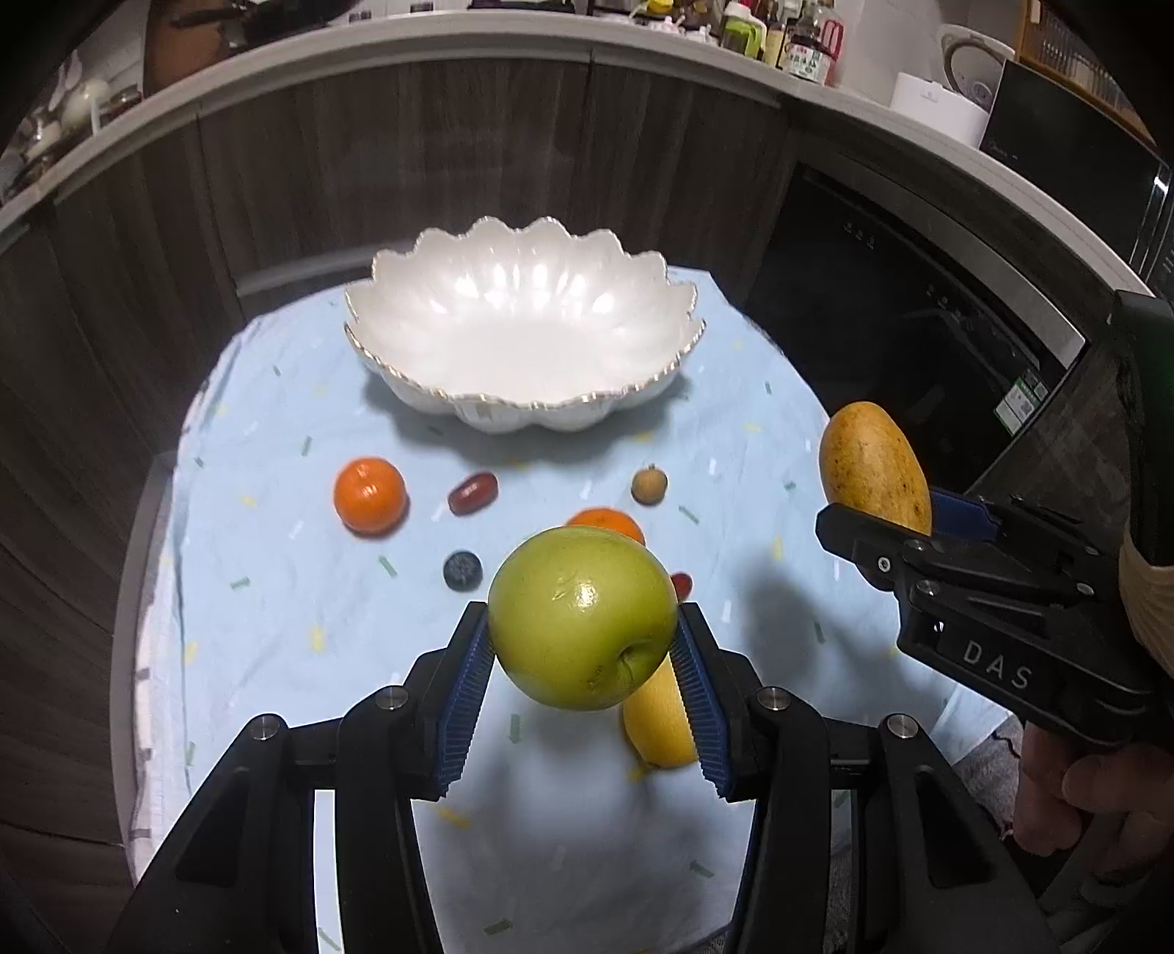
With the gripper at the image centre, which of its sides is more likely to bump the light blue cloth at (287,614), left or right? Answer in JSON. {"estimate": "left"}
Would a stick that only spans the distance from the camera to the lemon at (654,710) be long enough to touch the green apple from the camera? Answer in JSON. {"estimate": "yes"}
